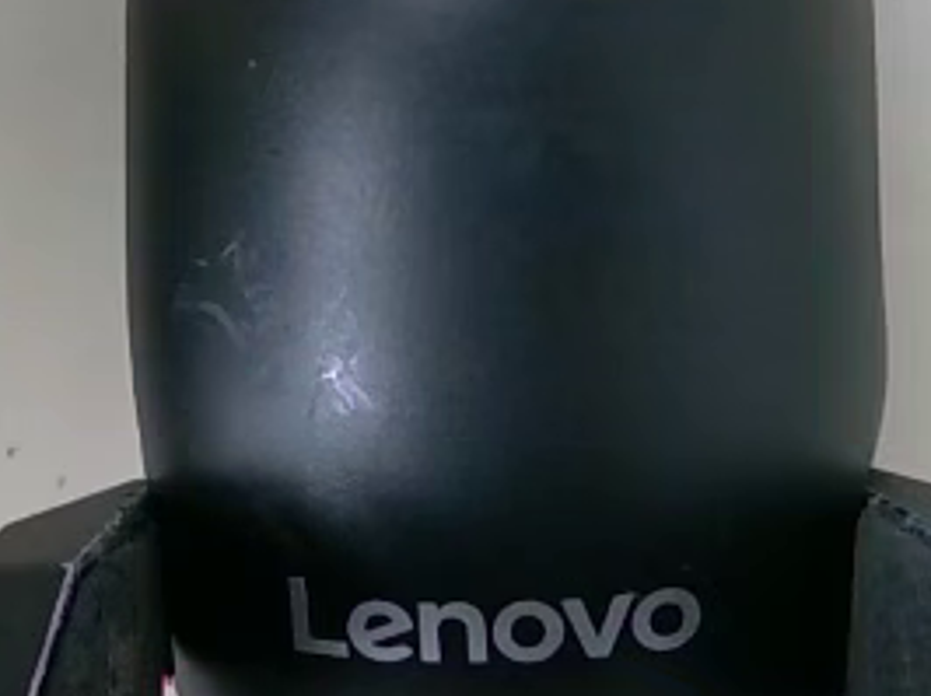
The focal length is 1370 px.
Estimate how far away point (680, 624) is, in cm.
8.5
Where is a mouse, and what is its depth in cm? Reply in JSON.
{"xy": [509, 313], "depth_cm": 8.4}
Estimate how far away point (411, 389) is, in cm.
8.5
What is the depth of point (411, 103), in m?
0.09
